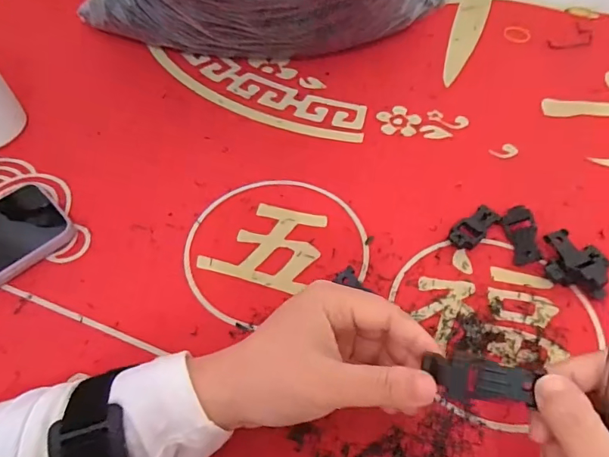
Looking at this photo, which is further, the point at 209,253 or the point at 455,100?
the point at 455,100

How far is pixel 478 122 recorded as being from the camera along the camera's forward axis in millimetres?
441

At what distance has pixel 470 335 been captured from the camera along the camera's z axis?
0.307 meters

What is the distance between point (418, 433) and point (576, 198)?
0.247m

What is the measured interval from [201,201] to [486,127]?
281 millimetres

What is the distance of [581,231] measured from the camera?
1.177 ft

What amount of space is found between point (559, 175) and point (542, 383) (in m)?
0.255

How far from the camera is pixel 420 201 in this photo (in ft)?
1.236

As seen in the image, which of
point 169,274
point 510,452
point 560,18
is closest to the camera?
point 510,452

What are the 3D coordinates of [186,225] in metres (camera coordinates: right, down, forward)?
(-0.098, -0.003, 0.372)

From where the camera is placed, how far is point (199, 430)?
21.9cm

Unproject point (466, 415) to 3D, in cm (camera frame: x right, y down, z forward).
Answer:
(10.0, 11.6, 27.7)

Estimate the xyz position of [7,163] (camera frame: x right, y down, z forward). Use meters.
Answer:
(-0.287, -0.063, 0.432)

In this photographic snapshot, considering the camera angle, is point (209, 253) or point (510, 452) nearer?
point (510, 452)

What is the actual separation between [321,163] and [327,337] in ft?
0.710

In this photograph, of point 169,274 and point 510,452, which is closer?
point 510,452

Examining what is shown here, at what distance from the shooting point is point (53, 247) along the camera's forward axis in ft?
1.170

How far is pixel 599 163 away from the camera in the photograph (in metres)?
0.407

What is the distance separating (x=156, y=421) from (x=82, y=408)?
0.039 meters

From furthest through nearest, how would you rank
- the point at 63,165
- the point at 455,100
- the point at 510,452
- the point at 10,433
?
the point at 455,100, the point at 63,165, the point at 510,452, the point at 10,433

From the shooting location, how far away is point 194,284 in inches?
13.34

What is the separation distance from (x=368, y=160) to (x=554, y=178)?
16.6cm

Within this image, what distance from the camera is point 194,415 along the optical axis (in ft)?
0.713
